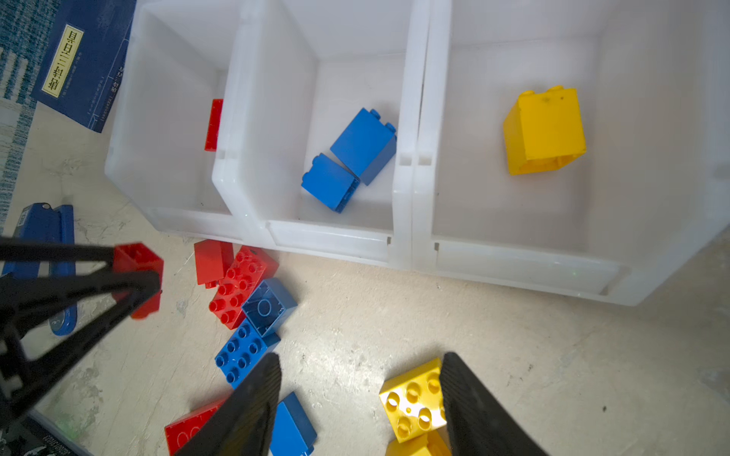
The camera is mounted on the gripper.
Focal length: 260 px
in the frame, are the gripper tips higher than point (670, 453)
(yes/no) yes
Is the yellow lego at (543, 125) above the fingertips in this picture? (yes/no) yes
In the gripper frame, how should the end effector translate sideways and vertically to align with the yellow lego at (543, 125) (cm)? 11.3 cm right, then 6.8 cm up
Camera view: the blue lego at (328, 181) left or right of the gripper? left
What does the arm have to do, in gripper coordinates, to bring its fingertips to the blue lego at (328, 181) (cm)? 2.4 cm left, then 2.2 cm up, then 14.2 cm forward
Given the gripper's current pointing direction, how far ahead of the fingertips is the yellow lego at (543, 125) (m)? about 0.101 m
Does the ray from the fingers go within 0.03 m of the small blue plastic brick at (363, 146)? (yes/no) no
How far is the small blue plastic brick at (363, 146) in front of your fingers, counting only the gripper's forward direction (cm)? about 13.2 cm
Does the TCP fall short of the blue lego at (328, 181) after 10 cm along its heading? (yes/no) yes
